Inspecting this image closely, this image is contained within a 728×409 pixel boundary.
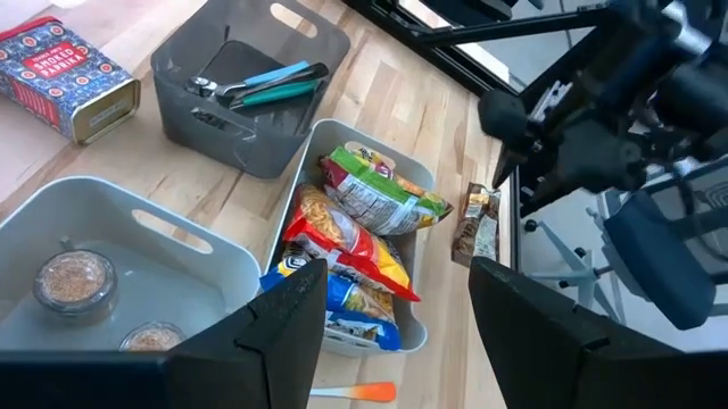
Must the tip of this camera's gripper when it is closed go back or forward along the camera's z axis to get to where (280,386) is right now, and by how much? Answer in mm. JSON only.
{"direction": "back", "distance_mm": 44}

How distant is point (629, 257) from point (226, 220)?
1.665 m

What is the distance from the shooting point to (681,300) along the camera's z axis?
1.399 meters

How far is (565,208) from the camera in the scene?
2.247 meters

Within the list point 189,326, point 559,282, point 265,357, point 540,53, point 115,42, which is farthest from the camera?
point 540,53

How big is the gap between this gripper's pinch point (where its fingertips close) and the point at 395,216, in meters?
0.203

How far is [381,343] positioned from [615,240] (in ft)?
5.324

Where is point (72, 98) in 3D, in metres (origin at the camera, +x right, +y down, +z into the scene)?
(-0.225, -0.084, 0.278)

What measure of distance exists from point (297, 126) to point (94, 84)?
19.3 centimetres

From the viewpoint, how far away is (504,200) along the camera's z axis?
1.864 feet

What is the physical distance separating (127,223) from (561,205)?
2.406m

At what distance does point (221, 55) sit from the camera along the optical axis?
0.425 meters

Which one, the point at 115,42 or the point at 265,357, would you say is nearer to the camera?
the point at 265,357

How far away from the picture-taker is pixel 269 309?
2.87 inches

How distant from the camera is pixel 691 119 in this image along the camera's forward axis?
0.932 feet

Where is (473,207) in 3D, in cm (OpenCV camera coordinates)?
(14.3, -0.1, 49.5)

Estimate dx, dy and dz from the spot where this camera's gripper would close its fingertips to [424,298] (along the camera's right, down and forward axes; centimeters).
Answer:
(5.4, 8.1, 30.0)

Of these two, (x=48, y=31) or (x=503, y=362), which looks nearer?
(x=503, y=362)

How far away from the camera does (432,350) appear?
1.256 ft

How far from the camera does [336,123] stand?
0.353 meters

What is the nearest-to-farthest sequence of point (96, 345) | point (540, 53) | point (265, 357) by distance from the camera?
point (265, 357) < point (96, 345) < point (540, 53)

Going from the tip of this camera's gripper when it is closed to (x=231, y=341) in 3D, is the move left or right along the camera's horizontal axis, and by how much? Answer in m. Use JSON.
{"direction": "left", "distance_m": 0.033}

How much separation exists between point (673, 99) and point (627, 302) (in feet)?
7.357

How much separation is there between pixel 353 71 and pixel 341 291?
15.03 inches

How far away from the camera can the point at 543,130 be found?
378 mm

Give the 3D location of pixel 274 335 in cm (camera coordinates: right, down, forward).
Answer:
(-1.6, 2.2, 6.3)
